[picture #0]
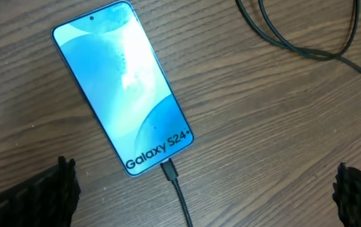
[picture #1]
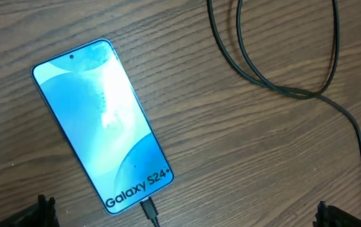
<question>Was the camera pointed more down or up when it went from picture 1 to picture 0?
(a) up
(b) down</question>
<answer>(b) down</answer>
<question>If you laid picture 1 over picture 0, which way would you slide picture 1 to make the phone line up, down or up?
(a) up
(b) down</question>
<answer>(a) up</answer>
